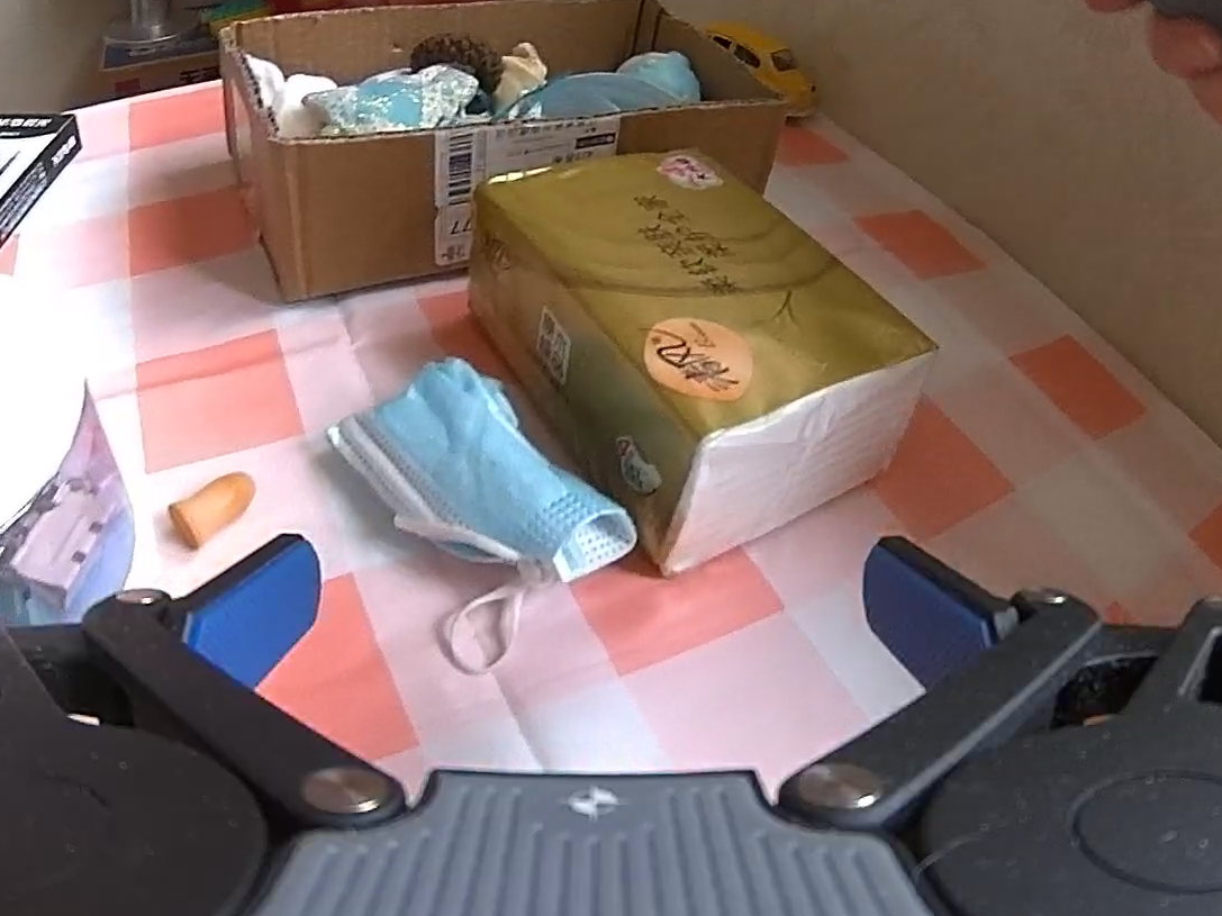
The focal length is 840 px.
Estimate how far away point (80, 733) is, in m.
0.056
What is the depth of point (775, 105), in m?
0.348
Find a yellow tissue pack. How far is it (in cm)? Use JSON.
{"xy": [716, 373], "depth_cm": 21.3}
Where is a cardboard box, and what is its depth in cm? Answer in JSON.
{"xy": [342, 210], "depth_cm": 28.0}
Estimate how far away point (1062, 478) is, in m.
0.279
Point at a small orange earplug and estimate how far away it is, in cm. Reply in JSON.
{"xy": [223, 500], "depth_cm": 22.1}
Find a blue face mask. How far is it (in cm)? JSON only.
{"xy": [442, 454], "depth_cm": 22.0}
